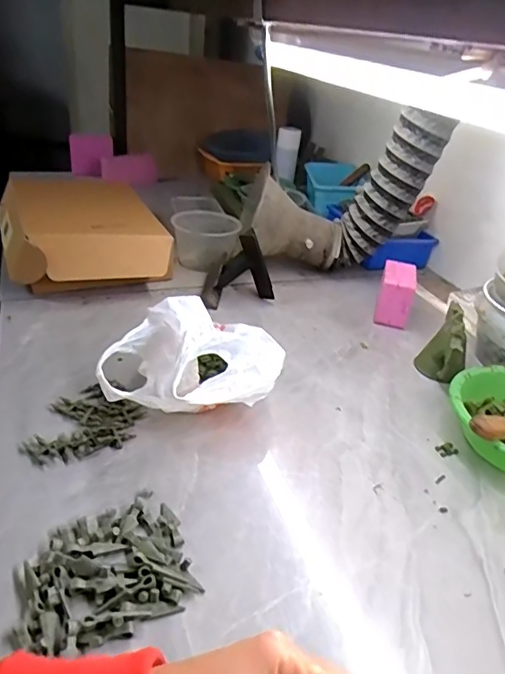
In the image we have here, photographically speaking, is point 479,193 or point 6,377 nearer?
point 6,377

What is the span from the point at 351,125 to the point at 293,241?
908mm

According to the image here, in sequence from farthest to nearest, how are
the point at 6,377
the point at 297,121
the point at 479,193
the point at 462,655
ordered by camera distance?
1. the point at 297,121
2. the point at 479,193
3. the point at 6,377
4. the point at 462,655

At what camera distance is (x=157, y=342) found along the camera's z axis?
2.233 ft

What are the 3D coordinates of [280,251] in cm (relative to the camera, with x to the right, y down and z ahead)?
(5.8, -17.5, 103.7)

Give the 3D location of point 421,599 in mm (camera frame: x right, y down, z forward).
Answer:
(160, 250, 480)

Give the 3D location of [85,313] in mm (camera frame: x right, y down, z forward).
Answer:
(-289, -41, 872)

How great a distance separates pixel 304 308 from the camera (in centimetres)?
98.4

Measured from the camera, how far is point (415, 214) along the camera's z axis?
3.744 ft

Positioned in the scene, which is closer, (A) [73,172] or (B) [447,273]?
(B) [447,273]

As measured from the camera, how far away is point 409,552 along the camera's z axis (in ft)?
1.716

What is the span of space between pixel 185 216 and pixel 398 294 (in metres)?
0.498

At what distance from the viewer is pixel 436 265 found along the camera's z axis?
3.913 ft

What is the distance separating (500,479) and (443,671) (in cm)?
28.2

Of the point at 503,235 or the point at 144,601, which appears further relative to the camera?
the point at 503,235

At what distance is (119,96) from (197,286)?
721mm

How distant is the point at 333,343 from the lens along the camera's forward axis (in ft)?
2.846

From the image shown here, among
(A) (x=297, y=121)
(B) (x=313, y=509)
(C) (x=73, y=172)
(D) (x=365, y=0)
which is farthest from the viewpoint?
(A) (x=297, y=121)

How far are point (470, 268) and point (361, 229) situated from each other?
321mm

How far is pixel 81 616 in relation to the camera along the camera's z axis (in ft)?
1.397

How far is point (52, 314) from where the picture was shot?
2.783ft

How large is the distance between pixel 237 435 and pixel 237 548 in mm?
168

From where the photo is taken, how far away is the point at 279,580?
47.9cm
